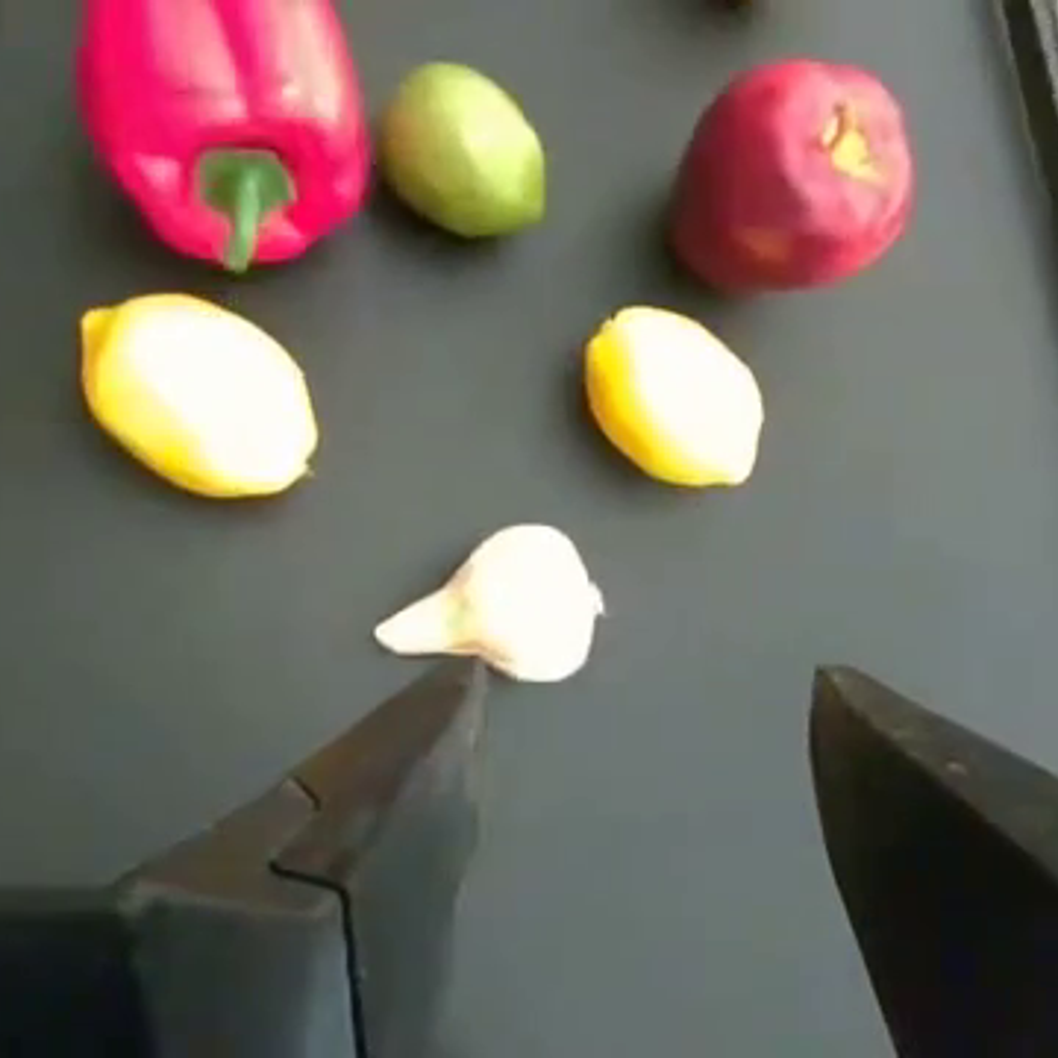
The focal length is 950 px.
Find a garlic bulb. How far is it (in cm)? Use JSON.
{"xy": [501, 601], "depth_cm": 28.5}
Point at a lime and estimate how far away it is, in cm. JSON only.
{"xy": [462, 148], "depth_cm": 29.9}
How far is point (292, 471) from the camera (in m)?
0.273
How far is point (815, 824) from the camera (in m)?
0.350
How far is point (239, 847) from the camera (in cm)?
6.3
